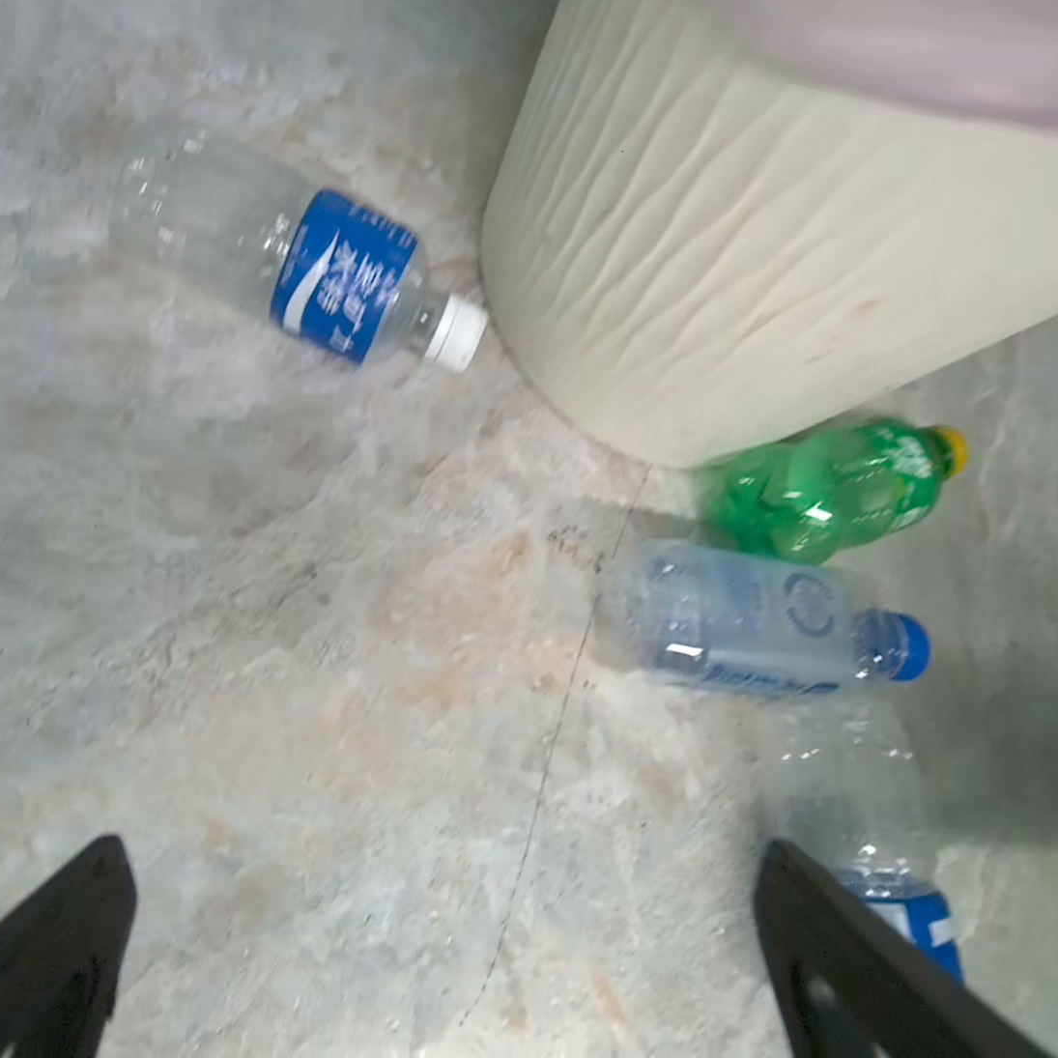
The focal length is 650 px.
Which of the two gets the larger horizontal pixel coordinate, the green bottle @ [807, 496] or the blue label @ [350, 254]?
A: the green bottle
B: the blue label
Answer: A
Suppose something hits the blue label @ [350, 254] on the side next to the green bottle @ [807, 496]. Does the blue label @ [350, 254] move right or left in the image?
A: right
B: left
Answer: B
